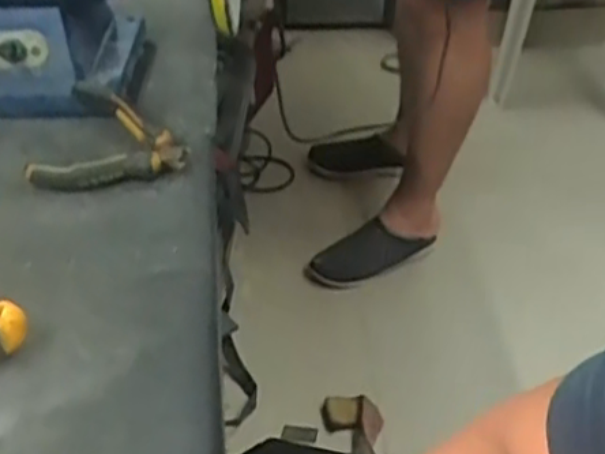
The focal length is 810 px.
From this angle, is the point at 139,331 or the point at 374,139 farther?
the point at 374,139

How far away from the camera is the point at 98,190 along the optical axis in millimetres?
521

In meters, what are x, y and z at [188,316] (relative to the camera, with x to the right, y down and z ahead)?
(-0.060, 0.048, 0.430)

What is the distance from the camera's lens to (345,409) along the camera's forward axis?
127.6 centimetres

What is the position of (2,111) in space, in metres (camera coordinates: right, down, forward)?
(-0.217, -0.084, 0.585)

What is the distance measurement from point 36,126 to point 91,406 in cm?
25.9

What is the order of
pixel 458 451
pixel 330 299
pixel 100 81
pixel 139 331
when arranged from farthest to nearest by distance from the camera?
pixel 330 299
pixel 100 81
pixel 139 331
pixel 458 451

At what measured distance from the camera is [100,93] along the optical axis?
57.7 cm

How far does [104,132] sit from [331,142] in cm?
125.8

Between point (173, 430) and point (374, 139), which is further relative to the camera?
point (374, 139)

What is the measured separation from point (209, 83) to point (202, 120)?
0.049 m

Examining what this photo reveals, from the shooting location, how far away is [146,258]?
47.3cm

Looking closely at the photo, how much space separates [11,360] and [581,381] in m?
0.275

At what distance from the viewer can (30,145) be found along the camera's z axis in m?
0.565

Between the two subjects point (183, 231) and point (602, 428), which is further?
point (183, 231)

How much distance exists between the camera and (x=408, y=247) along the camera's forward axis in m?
1.620

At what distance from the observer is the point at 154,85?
0.637 metres

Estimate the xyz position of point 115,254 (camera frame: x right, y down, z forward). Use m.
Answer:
(-0.111, 0.016, 0.478)

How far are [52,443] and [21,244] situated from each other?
0.493ft

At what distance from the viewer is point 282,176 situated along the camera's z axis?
1.857 meters

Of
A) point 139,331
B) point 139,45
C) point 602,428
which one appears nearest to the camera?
point 602,428

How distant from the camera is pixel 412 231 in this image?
65.61 inches

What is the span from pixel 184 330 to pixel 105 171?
0.150 meters
